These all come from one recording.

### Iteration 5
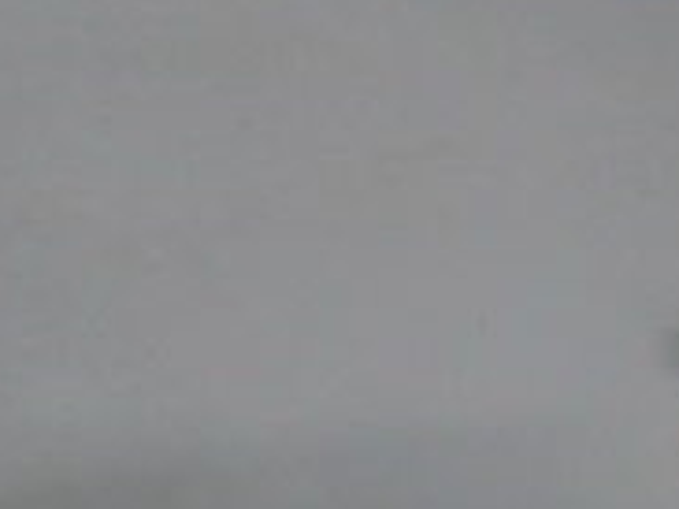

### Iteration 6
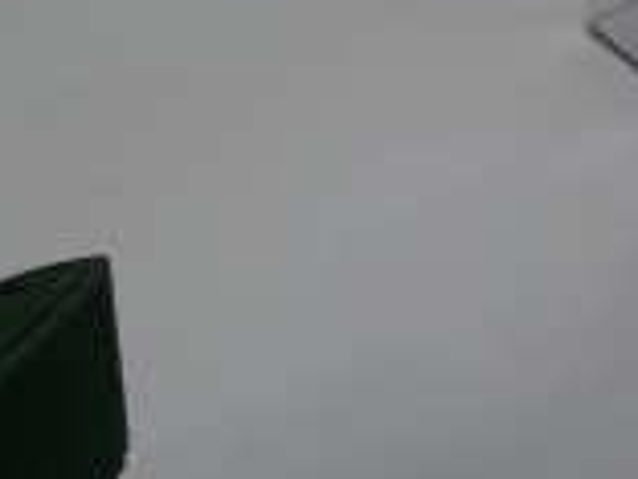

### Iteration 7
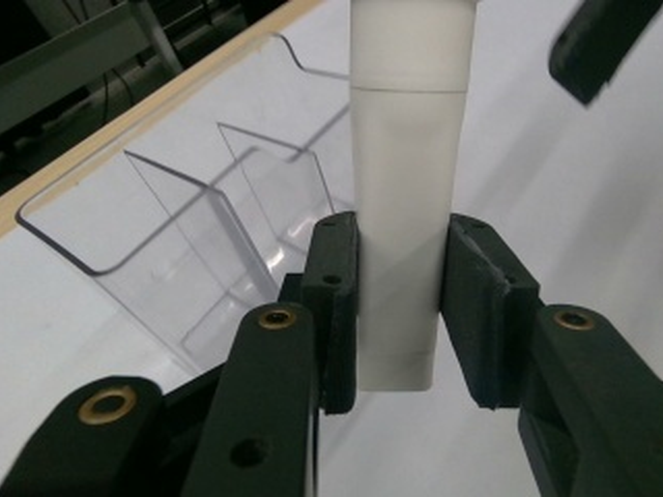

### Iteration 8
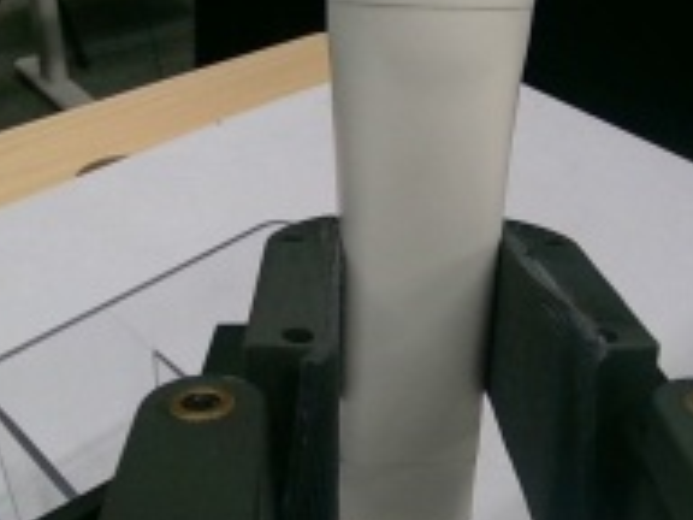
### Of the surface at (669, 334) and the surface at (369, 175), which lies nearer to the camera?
surface at (369, 175)

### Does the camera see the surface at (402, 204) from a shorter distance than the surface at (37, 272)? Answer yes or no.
Yes

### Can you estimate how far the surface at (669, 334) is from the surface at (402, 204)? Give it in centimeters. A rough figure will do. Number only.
28

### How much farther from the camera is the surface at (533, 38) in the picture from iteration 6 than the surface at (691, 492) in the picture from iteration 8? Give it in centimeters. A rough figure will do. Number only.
21

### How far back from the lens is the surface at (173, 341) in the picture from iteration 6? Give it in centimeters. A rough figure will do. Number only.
21

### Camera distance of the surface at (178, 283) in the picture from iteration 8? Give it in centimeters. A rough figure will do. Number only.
20

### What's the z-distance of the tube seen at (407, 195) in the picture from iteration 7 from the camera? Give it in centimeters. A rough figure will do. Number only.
9

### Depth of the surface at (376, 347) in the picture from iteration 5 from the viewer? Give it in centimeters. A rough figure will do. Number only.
22

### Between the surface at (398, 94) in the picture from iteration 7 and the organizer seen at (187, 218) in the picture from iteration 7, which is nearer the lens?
surface at (398, 94) in the picture from iteration 7

